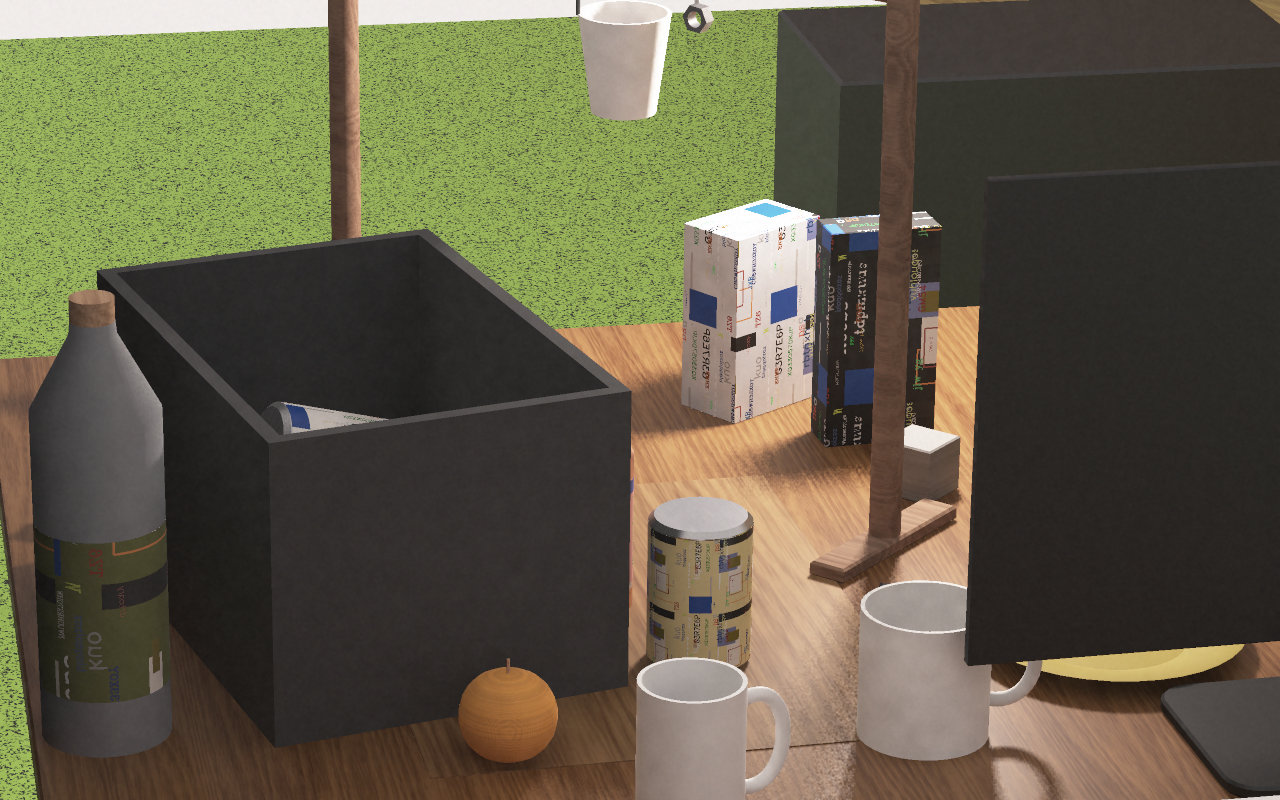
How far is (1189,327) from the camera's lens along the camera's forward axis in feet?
8.828

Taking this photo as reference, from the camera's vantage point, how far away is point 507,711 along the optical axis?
107.85 inches

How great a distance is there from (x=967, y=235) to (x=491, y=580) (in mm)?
1851

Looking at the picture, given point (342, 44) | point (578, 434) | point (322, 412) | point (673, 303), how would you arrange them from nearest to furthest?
point (578, 434)
point (322, 412)
point (342, 44)
point (673, 303)

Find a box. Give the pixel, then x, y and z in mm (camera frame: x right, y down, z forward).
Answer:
(748,310), at (88, -72, 3352)

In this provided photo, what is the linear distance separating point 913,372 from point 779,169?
4.943ft

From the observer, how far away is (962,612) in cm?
283.0

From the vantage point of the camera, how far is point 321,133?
6.920 meters

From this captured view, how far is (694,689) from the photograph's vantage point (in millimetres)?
2679

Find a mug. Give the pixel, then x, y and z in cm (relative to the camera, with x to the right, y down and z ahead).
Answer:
(700, 731), at (3.8, 20.9, 261.5)

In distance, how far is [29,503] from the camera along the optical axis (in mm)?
3198

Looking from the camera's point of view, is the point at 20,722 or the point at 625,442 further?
the point at 20,722

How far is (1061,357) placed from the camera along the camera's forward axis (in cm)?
267.8

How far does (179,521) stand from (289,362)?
22.7cm

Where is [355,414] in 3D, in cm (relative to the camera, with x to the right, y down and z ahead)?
(-21.1, 1.1, 307.6)

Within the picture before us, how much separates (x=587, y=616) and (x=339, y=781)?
0.733 feet

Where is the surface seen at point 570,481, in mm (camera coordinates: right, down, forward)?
(-47, 55, 2818)

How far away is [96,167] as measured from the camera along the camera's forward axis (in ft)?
22.075
